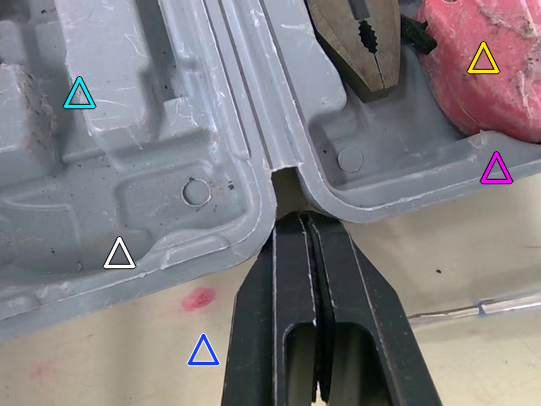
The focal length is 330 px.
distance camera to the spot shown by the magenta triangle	3.6 in
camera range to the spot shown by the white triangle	3.5 in
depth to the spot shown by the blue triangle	3.7 in
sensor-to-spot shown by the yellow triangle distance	3.6 in
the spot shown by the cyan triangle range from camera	3.3 in
